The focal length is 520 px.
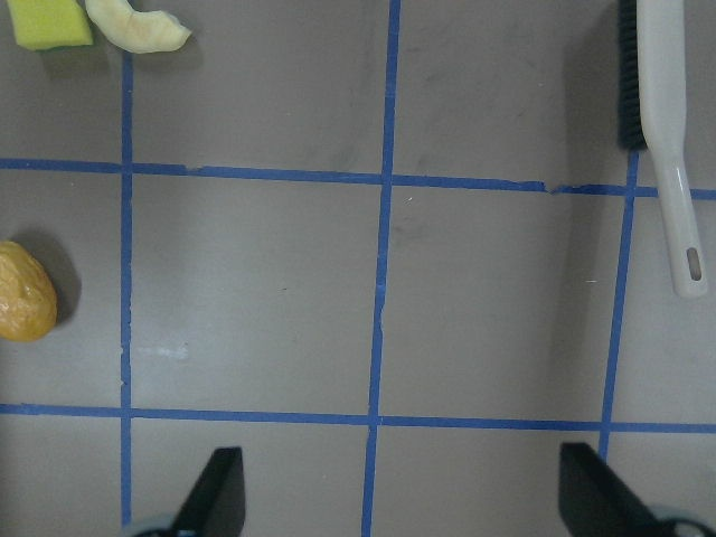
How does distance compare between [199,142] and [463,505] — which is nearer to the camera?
[199,142]

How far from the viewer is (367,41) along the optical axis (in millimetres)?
480

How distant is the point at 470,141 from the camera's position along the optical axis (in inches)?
19.42

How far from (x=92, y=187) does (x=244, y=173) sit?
14.3cm

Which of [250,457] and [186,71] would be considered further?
[250,457]

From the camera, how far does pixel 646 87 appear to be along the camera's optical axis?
0.441 meters

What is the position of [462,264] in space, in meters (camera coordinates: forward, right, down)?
(0.506, 0.096, 0.000)

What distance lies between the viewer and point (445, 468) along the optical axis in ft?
1.734

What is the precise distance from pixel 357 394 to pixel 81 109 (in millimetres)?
377

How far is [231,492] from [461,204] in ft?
1.334

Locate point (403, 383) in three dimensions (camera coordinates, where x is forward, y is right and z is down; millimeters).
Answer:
(517, 39, 118)

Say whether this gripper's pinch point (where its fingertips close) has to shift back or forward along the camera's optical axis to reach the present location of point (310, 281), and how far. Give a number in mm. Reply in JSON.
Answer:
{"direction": "forward", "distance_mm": 343}

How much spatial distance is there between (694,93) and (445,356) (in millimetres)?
349

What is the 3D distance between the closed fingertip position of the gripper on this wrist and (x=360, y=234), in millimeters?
352

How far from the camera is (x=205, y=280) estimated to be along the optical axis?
0.499 meters

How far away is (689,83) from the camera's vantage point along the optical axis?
494mm

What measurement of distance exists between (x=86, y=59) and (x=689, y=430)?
0.697 metres

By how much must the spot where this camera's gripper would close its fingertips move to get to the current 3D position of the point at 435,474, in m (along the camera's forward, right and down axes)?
(0.369, 0.062, 0.155)

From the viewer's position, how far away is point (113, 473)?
0.517 m

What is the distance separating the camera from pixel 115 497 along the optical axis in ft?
1.707

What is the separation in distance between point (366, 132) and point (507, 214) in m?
0.157

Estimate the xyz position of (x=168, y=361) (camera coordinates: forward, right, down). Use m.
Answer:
(0.507, -0.192, 0.095)

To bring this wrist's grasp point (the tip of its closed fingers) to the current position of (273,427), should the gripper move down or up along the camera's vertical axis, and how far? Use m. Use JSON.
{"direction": "down", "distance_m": 0.103}

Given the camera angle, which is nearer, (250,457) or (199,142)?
(199,142)

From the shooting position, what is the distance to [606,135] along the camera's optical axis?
0.497m
